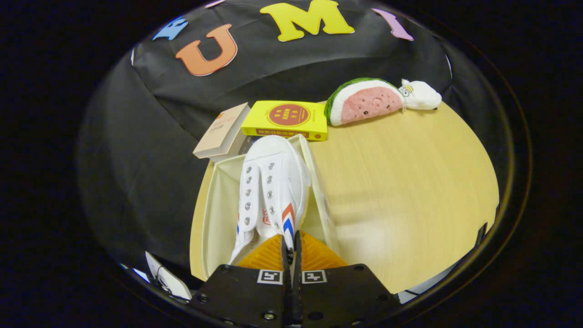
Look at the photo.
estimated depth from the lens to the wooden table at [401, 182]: 27.6 cm.
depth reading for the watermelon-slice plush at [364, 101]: 35.3 cm.
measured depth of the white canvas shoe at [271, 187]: 14.7 cm.
